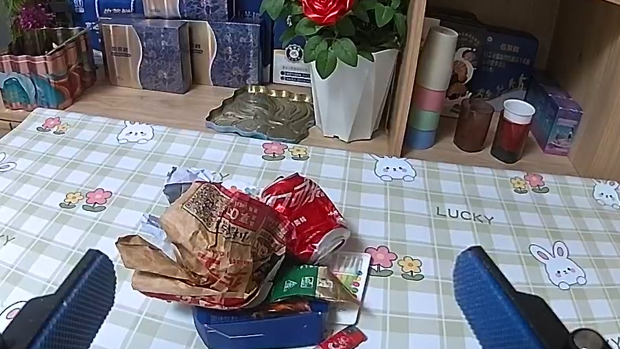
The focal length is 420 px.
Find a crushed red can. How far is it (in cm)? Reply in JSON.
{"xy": [306, 215], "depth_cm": 48.4}
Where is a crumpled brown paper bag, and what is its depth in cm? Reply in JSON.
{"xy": [210, 245], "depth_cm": 37.1}
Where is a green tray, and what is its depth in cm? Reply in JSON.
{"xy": [258, 110], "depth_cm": 90.9}
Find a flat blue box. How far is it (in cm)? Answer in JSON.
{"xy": [261, 323], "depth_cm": 37.7}
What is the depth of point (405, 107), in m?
0.711
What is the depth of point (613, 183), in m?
0.638
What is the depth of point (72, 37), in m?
0.904
